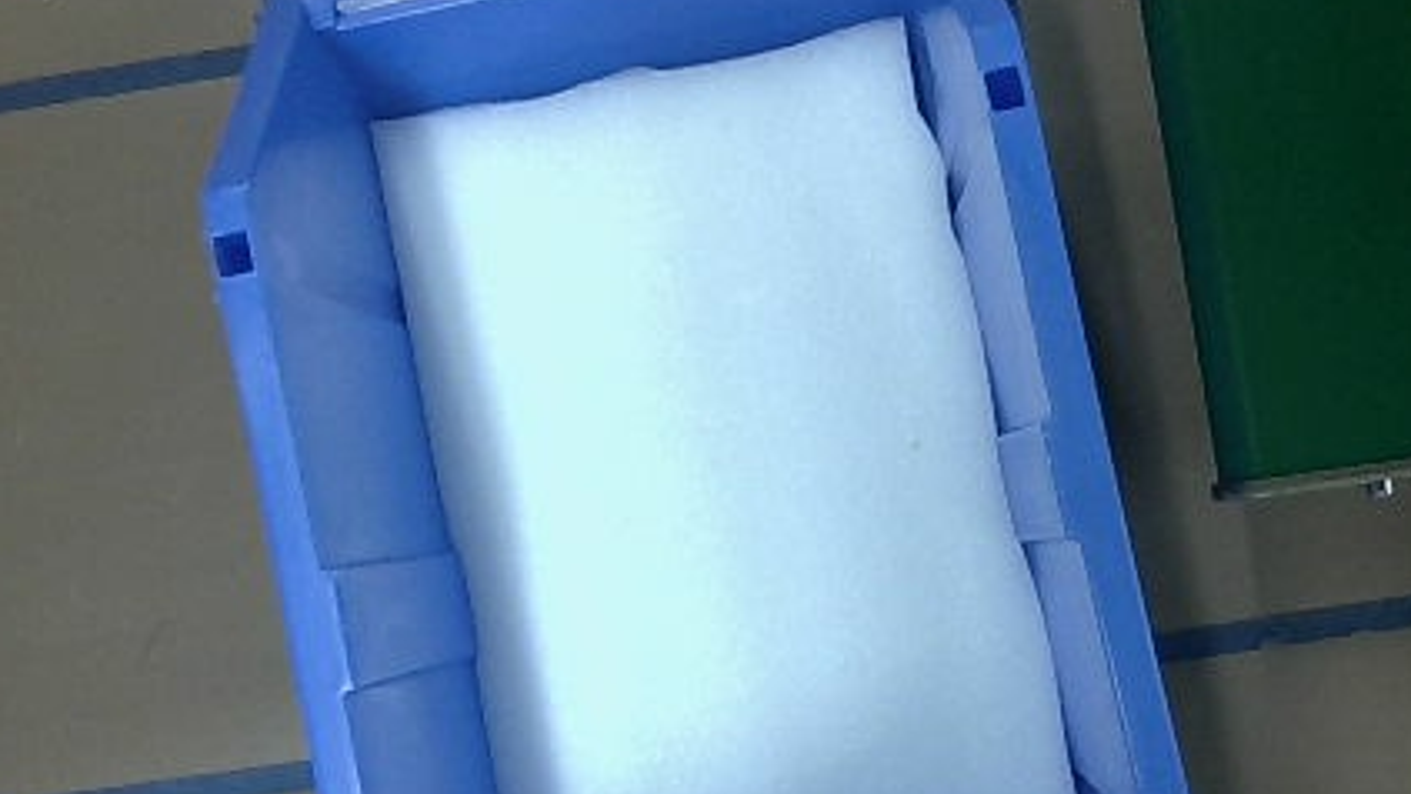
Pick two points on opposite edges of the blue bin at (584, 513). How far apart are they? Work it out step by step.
Physical size ≈ 20.1 cm
Edge pixels: (277, 579), (1096, 404)
Apparent size = √((1096 − 277)² + (579 − 404)²) = 837 px
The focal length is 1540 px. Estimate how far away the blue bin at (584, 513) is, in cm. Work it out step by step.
Depth = focal length × physical size ÷ apparent size = 1540 × 20.1 ÷ 837 = 37.0 cm
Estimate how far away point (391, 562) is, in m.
0.418
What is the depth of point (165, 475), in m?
0.514
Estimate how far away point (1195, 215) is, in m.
0.439
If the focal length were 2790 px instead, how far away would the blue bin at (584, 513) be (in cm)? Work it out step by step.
Depth = focal length × physical size ÷ apparent size = 2790 × 20.1 ÷ 837 = 67.0 cm
